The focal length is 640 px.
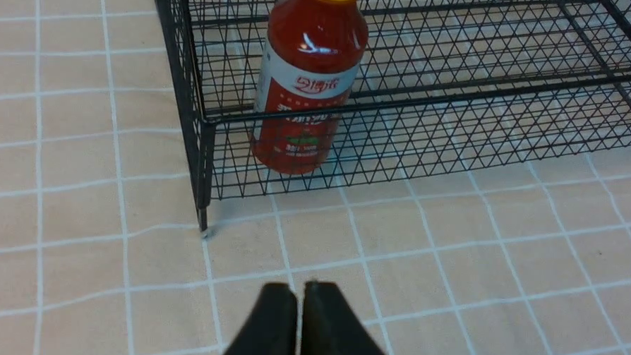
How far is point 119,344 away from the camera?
34.7 centimetres

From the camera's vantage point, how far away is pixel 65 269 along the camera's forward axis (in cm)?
36.6

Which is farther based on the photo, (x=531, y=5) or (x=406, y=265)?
(x=531, y=5)

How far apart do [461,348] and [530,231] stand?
10.4 cm

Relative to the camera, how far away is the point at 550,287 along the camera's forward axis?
415 millimetres

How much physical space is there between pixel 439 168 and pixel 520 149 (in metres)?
0.063

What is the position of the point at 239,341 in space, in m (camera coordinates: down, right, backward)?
(0.024, -0.011, -0.091)

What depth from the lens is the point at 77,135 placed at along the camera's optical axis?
42.0cm

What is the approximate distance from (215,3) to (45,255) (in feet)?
0.802

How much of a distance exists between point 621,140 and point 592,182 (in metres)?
0.055

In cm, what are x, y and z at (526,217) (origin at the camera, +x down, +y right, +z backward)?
(2.7, 14.4, -44.4)

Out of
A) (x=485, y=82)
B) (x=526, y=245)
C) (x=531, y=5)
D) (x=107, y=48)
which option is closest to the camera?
(x=526, y=245)

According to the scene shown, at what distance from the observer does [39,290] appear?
0.356 metres

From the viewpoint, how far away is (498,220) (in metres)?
0.438

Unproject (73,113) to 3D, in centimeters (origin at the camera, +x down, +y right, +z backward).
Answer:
(-4.4, -16.5, -43.0)

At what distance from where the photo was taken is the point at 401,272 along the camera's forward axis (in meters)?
0.403

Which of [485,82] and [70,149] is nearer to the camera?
[70,149]

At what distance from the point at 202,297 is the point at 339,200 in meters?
0.113

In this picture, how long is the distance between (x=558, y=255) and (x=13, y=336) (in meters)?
0.338

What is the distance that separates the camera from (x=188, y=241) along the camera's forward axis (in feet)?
1.279

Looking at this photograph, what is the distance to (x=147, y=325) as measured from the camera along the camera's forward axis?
1.168ft

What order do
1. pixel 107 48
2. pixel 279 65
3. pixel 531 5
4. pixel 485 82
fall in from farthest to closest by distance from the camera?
pixel 531 5, pixel 485 82, pixel 107 48, pixel 279 65
